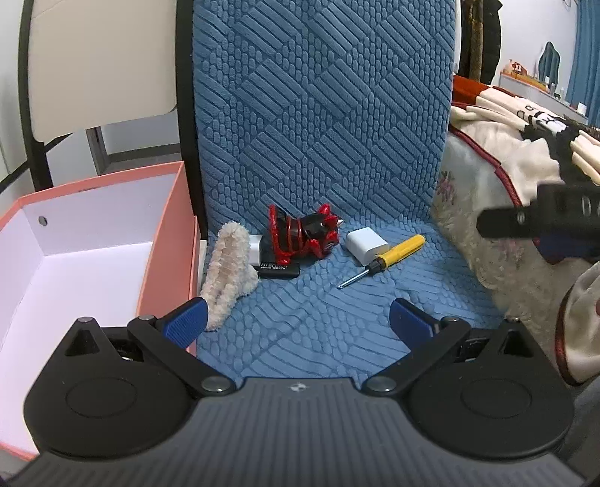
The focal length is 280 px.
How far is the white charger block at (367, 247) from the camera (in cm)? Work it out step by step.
True span ≈ 4.5 cm
Edges: (353, 231), (376, 256)
Span in pixels = √((376 - 353)² + (256 - 231)²) = 34 px
Distance = focal length · true span / span in pixels = 280 · 4.5 / 34 = 37.1 cm
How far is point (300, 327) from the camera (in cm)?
27.2
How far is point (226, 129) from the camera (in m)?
0.319
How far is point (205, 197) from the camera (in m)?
0.357
